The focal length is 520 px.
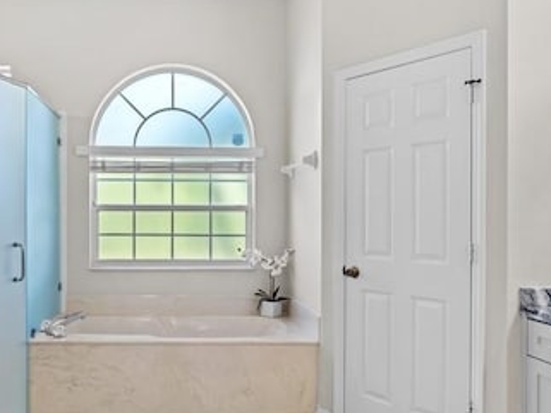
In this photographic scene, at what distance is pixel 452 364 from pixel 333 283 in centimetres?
76

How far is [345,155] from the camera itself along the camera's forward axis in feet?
10.2

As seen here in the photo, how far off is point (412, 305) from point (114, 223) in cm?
239

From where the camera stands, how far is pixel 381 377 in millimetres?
2962

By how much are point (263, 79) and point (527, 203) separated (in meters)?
2.32

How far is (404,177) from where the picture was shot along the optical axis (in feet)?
9.43

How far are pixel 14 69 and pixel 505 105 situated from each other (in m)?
3.35

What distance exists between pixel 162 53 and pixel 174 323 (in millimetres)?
2108

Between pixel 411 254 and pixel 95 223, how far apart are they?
2421mm

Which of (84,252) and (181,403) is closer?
(181,403)

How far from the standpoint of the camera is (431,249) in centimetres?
278

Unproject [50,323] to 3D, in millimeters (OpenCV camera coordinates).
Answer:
(-1461, 758, 3189)

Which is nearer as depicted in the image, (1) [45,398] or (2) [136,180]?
(1) [45,398]

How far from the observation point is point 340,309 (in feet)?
10.3

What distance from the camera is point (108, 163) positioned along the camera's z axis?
402cm

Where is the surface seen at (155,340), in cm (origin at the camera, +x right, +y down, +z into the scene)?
(-75, 83, 312)

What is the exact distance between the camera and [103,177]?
407cm

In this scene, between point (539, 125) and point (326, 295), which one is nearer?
point (539, 125)

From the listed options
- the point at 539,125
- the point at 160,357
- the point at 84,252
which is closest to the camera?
the point at 539,125

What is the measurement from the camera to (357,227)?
3.06 meters

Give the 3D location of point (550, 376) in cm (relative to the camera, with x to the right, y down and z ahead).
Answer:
(112, 71, 238)

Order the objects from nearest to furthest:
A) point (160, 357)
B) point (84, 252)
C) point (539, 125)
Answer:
point (539, 125) → point (160, 357) → point (84, 252)

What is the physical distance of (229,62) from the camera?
4191 mm
